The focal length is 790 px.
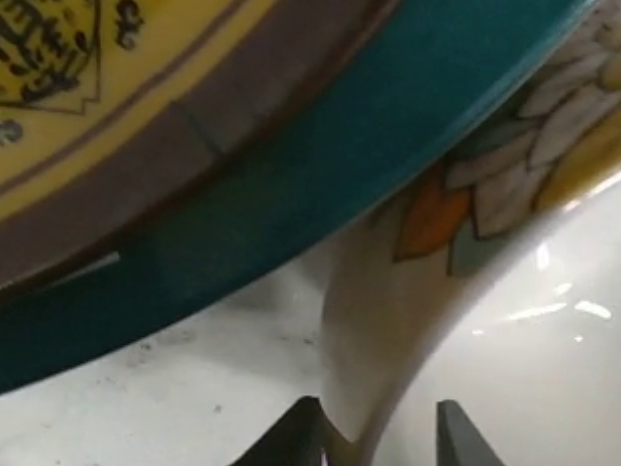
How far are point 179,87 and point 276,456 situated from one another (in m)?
0.055

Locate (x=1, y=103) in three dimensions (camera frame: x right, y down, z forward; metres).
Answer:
(-0.028, -0.012, 0.078)

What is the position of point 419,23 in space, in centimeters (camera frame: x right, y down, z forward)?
(1.1, -2.1, 8.2)

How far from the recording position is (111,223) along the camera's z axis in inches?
3.30

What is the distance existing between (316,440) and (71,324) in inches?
2.20

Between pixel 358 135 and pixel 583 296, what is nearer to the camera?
pixel 358 135

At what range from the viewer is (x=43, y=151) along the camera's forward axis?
8.0 cm

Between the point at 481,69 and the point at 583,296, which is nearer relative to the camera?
the point at 481,69

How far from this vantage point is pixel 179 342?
0.160 meters

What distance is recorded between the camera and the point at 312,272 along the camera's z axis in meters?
0.159

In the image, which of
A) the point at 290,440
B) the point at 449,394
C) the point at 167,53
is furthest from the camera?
the point at 449,394

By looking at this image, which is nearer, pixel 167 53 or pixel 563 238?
pixel 167 53

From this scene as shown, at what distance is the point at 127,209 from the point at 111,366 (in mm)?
83

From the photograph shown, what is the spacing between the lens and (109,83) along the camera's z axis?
79mm

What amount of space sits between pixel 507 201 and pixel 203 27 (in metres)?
0.035

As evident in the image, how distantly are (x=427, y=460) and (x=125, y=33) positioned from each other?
3.98 inches

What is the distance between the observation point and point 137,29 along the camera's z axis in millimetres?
77

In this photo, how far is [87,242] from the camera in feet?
0.276

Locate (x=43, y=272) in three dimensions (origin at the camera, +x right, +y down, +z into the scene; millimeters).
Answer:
(-27, 4, 84)

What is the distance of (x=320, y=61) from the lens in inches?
3.17

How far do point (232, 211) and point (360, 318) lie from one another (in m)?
0.024

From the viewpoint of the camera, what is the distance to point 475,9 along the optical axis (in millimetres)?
81

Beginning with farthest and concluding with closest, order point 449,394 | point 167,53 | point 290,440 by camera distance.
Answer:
point 449,394 → point 290,440 → point 167,53
